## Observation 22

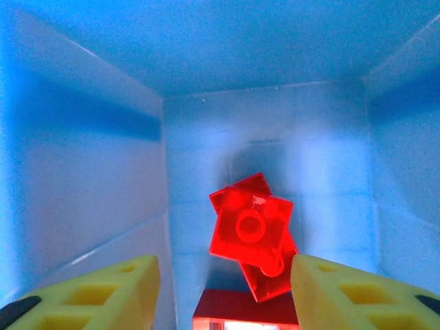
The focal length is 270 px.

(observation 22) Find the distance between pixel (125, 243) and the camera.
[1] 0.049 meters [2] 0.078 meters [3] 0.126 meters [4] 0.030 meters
3
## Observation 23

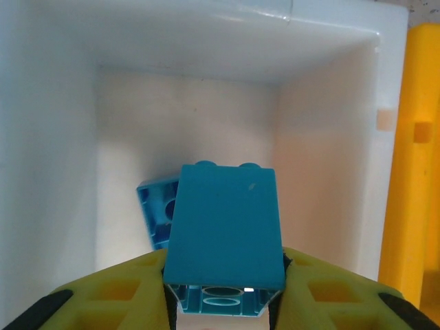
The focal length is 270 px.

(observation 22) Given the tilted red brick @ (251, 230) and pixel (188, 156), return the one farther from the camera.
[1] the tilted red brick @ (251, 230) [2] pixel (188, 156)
2
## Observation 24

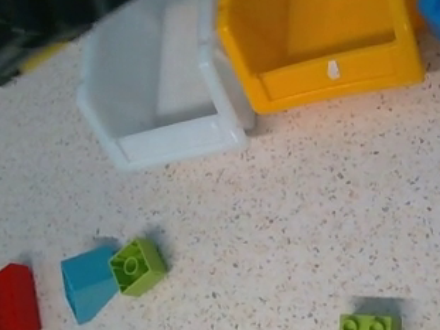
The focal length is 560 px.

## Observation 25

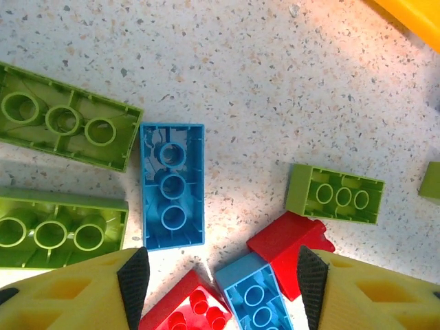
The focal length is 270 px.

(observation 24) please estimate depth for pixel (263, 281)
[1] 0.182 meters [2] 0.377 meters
2
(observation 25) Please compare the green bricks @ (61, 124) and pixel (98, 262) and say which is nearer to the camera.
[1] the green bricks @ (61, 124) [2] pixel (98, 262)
2
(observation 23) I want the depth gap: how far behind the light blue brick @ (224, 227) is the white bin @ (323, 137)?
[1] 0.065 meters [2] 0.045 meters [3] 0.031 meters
3
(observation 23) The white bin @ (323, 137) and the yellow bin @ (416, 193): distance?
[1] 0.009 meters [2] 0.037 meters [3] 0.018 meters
2
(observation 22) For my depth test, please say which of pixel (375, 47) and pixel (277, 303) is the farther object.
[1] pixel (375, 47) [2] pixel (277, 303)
2
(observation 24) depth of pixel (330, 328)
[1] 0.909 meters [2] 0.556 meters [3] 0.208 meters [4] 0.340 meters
4
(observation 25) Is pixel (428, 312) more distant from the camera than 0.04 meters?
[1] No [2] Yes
2
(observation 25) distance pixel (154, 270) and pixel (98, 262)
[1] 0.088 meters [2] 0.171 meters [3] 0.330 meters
1
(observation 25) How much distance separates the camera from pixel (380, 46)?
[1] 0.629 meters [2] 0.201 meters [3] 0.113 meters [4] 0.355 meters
2
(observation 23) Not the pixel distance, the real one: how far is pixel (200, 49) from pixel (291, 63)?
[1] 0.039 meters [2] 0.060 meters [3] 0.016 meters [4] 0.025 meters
1
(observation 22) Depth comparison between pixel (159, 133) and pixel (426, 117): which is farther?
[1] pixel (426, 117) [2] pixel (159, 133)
2
